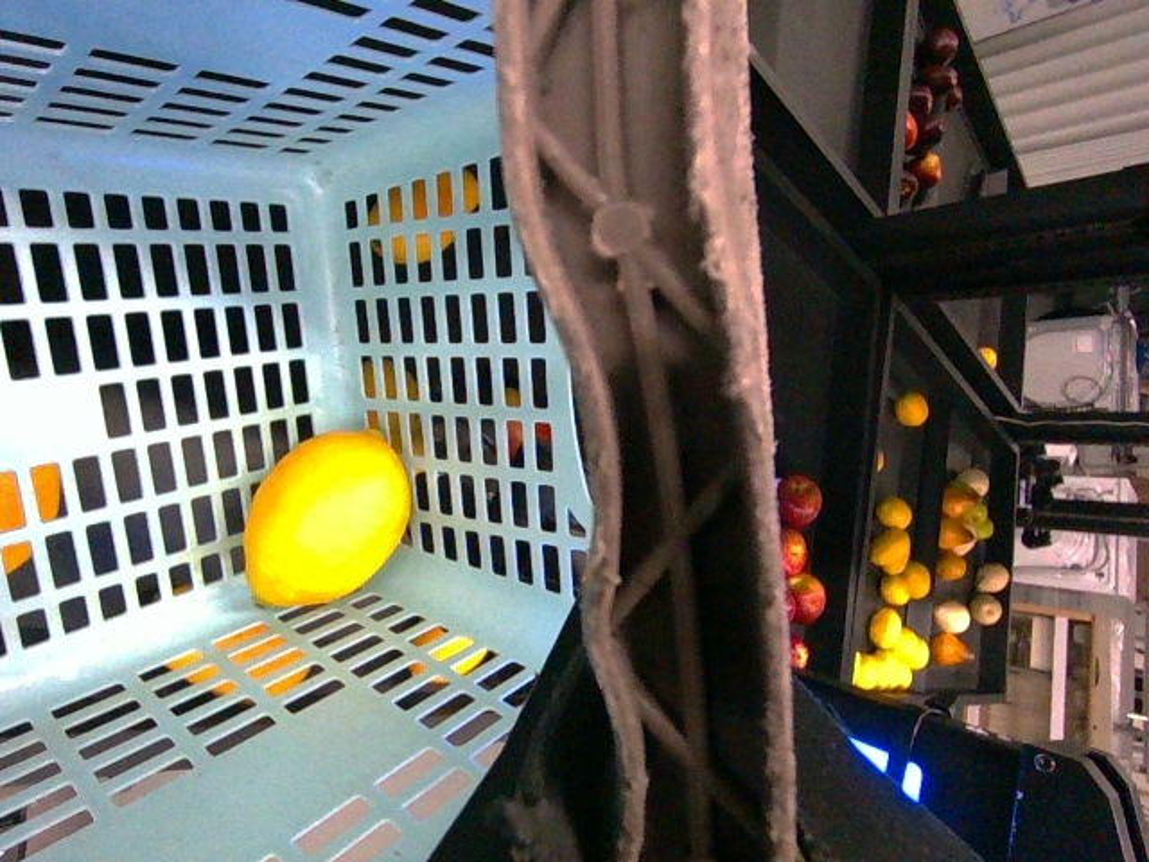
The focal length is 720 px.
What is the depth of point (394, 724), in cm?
26.6
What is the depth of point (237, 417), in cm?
31.7
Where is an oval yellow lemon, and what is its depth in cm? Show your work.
Position in the image: (329, 516)
Edges: (323, 434), (332, 600)
Size in pixels = sqrt((332 - 323)^2 + (600 - 434)^2) = 166 px
Physical size ≈ 7.6 cm
Distance = focal length * physical size / size in pixels = 720 * 7.6 / 166 = 33.0 cm
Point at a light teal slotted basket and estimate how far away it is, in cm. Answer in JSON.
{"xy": [162, 360], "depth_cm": 29.0}
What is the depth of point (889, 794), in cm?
6.5
